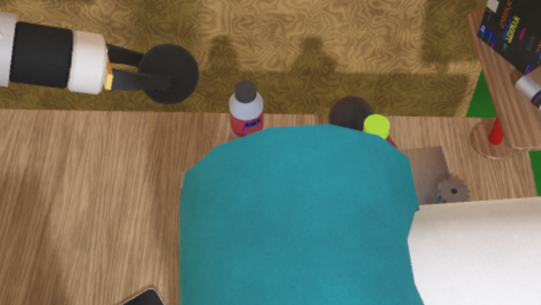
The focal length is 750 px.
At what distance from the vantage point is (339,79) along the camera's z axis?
142.1 centimetres

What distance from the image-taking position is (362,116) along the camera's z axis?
40.94 inches

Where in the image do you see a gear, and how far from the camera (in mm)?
(453, 191), 1032 mm

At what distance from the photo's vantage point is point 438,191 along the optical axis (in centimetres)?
102.8

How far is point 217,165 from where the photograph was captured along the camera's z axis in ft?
0.937

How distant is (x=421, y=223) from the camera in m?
0.282

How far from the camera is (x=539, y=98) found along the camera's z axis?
2.983 feet

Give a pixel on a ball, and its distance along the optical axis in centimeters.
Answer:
(173, 66), 78.9 centimeters

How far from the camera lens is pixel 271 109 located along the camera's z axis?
4.938 ft

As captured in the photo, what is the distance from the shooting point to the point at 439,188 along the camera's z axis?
3.365ft
